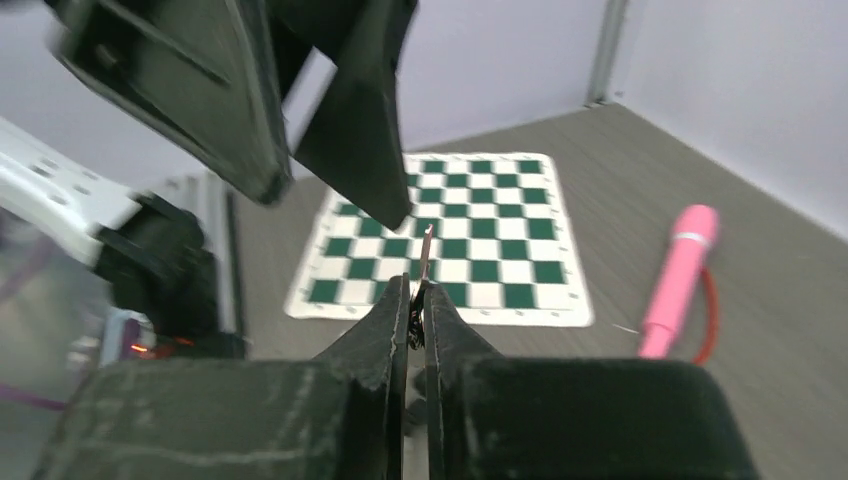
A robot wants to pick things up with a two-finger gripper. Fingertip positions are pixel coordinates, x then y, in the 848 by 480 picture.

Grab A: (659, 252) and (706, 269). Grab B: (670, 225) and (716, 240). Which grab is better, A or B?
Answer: A

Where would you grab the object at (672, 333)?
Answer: [[649, 275], [700, 294]]

